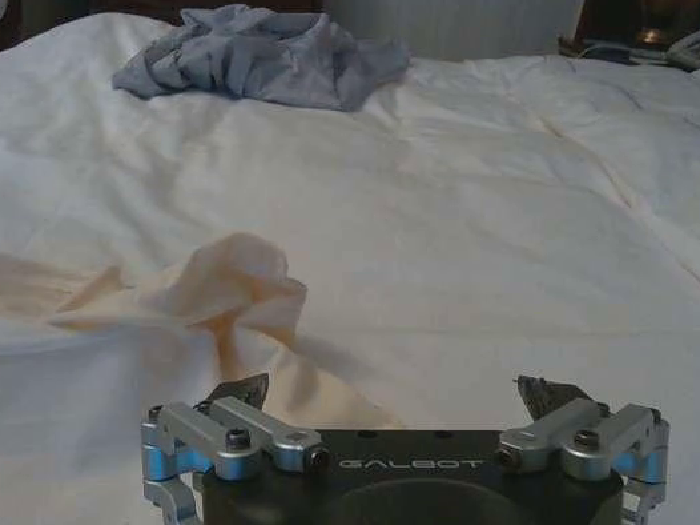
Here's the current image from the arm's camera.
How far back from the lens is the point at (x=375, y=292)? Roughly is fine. 0.44 meters
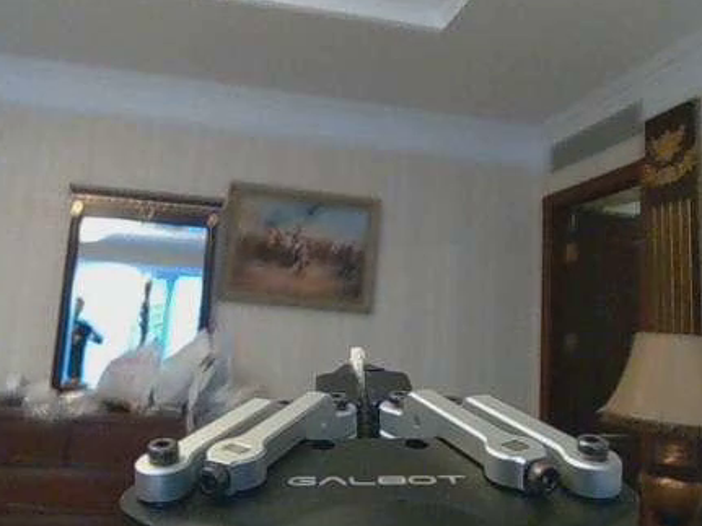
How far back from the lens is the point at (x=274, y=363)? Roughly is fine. 3.28 meters
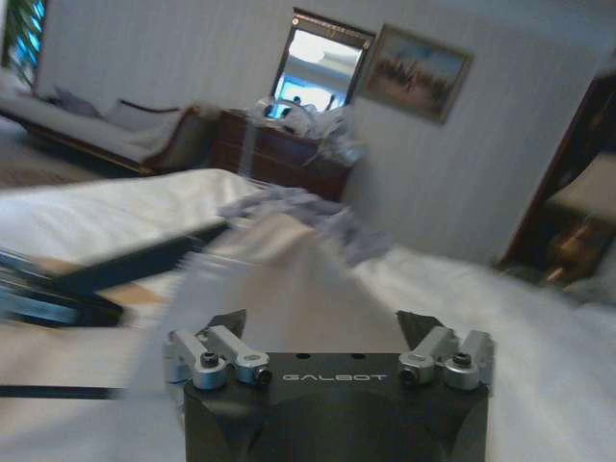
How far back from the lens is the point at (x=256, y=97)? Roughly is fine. 3.49 meters
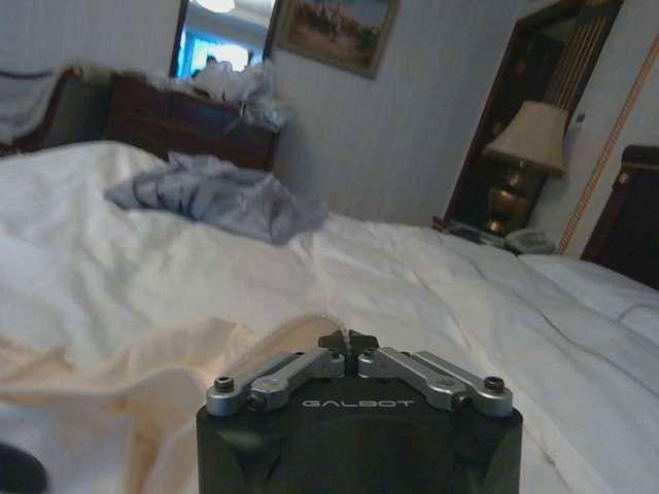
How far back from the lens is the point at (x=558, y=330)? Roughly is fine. 0.72 meters
